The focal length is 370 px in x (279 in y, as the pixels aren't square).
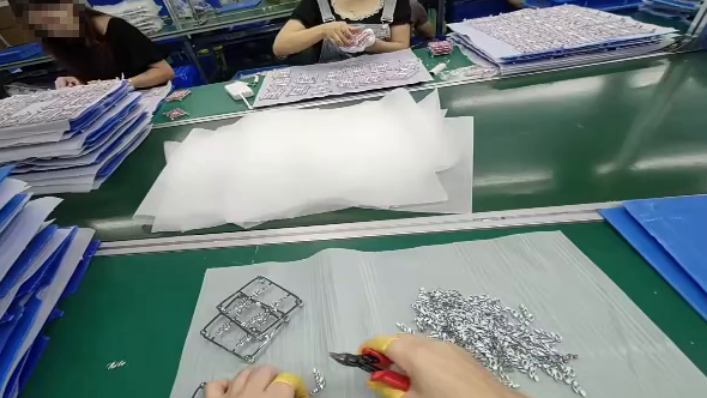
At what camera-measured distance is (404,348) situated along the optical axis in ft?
1.065

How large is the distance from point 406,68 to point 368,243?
863 mm

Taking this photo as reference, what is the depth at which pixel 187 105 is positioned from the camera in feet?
4.050

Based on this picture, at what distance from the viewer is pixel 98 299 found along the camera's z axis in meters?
0.517

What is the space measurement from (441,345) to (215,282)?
0.327m

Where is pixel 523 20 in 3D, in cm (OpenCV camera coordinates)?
(50.5, -72.5, 126.1)

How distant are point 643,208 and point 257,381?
564mm

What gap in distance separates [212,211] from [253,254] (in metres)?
0.165

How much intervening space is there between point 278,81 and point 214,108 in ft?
0.800

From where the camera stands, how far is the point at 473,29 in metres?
1.268

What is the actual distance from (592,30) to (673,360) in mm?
1107

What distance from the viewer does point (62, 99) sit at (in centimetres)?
89.5

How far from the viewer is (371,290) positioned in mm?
482

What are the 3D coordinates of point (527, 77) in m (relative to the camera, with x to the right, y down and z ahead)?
(0.459, -0.436, 1.120)

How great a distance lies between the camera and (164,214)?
0.658 meters

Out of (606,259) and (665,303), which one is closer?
(665,303)

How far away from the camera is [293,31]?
124.9 cm

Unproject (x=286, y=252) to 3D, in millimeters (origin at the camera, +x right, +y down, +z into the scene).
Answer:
(-103, 107, 546)

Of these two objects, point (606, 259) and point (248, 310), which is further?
point (606, 259)

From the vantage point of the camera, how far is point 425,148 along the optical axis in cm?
73.9
